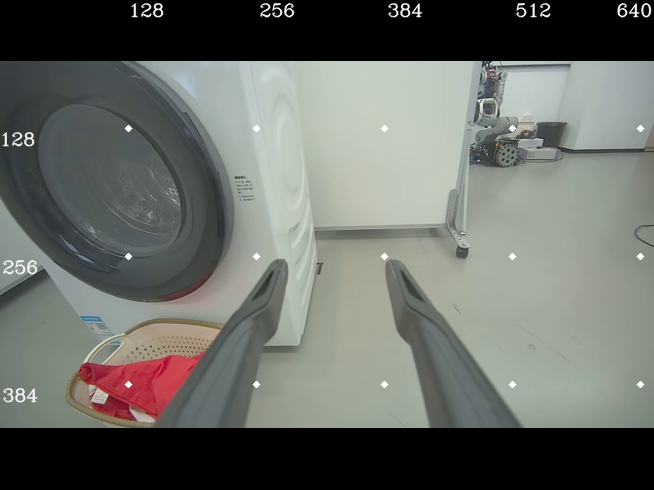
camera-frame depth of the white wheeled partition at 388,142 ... 98.4 cm
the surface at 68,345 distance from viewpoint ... 78.9 cm
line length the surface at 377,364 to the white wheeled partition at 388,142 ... 83.0 cm
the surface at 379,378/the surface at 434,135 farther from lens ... the surface at 434,135
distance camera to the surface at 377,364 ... 63.6 cm
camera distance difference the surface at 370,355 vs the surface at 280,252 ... 13.2 cm
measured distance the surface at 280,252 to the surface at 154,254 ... 28.1 cm
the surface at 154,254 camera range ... 54.2 cm
